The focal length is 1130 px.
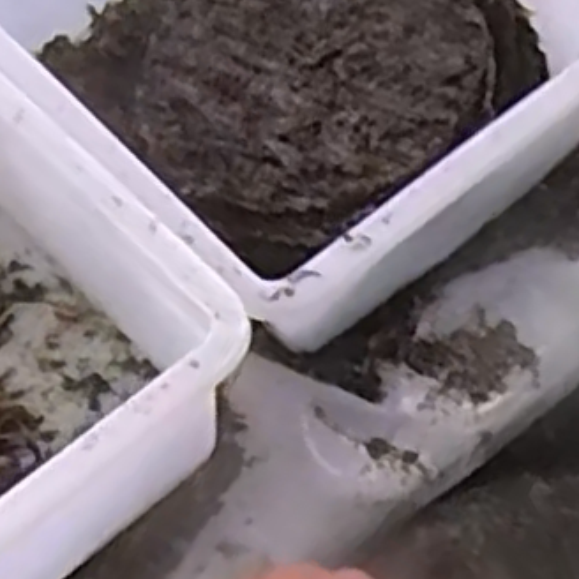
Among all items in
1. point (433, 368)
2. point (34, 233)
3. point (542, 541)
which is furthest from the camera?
point (34, 233)

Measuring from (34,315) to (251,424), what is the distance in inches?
5.86

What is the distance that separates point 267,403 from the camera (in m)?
0.58

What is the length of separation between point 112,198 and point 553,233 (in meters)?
0.26

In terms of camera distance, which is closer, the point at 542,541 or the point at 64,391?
the point at 542,541

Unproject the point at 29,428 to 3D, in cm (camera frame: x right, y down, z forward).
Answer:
(-13.5, 7.2, 59.2)

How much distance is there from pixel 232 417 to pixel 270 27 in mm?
240

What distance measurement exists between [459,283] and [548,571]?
17.5cm

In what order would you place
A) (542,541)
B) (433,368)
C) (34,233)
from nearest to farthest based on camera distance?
(542,541)
(433,368)
(34,233)

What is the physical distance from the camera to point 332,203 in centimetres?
59.1

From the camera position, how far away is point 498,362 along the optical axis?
60.3 cm

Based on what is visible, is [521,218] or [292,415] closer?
[292,415]

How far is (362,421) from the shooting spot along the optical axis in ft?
1.90

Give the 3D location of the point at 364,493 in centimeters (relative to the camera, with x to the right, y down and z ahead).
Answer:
(3.8, 10.3, 57.1)

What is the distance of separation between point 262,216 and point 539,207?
172 millimetres

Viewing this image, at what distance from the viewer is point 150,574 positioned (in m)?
0.55

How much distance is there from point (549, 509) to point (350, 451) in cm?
10.3

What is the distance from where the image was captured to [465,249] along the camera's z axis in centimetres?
64.3

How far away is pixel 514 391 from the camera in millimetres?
601

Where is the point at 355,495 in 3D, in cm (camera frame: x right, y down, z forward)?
(3.3, 10.3, 56.7)

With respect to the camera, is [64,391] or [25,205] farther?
[25,205]

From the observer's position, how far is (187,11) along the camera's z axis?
68.9 cm

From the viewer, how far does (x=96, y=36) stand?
2.505 ft
